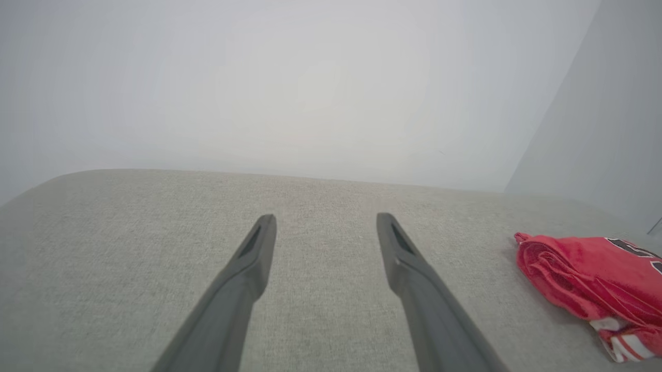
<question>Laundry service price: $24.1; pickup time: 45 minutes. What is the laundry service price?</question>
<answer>It is $24.1.</answer>
<question>Where along the depth axis is point (x=189, y=60), counting from the camera, in millimeters? Roughly is fine. Return JSON.</question>
<answer>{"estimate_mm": 470}</answer>
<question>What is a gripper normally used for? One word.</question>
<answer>Grasping</answer>
<question>Can you tell how far point (x=432, y=35) is from the camera, in millimeters? Roughly is fine. Return JSON.</question>
<answer>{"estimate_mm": 502}</answer>
<question>Tell me the distance between the camera and the garment at (x=584, y=274). Use millimeters. Roughly is fine. Return JSON.</question>
<answer>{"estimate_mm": 244}</answer>
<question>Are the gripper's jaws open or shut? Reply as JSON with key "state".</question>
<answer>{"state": "open"}</answer>
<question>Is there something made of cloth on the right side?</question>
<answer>Yes, on the right.</answer>
<question>Point (x=60, y=300): how much farther than point (x=200, y=329), in millimeters? Roughly is fine. Return JSON.</question>
<answer>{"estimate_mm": 130}</answer>
